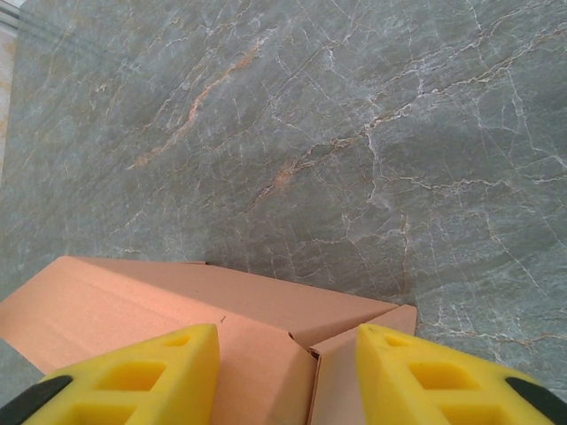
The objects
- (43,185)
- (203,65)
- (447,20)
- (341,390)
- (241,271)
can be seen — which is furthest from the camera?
(43,185)

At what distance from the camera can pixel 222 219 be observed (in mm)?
254

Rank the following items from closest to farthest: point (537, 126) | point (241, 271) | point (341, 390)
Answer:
point (341, 390)
point (537, 126)
point (241, 271)

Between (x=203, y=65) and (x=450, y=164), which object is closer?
(x=450, y=164)

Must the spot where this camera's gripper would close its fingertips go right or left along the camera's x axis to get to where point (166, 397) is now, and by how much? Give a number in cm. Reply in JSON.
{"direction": "left", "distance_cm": 2.1}

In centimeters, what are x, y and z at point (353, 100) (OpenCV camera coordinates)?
(3.9, -6.4, 20.3)

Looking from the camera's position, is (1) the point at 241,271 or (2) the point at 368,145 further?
(1) the point at 241,271

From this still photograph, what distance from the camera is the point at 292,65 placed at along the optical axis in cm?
23.2

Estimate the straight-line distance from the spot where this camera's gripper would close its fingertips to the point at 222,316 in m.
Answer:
0.026

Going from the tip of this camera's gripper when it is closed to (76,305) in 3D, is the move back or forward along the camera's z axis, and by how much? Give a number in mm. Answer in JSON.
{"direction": "forward", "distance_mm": 46}

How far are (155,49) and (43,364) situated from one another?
11.60 inches

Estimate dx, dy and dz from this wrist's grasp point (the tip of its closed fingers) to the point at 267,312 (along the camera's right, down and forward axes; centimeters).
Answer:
(-0.7, -0.1, 2.1)

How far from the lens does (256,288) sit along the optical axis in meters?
0.172

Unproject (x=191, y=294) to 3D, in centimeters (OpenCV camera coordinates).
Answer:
(-3.5, 3.1, 12.8)

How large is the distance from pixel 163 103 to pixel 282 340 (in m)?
0.278

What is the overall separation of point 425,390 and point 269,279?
0.158 m

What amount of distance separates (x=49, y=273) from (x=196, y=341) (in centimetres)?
12.7

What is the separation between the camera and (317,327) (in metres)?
0.106

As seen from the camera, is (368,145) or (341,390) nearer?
(341,390)

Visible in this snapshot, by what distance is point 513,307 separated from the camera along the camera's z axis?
0.149 meters

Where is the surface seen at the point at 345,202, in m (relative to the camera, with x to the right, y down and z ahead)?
(0.033, -0.004, 0.200)

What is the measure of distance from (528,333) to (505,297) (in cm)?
1.6

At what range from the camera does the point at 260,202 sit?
236mm

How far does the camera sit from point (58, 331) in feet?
0.437

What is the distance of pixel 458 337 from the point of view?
0.524 ft

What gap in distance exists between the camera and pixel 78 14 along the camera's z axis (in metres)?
0.436
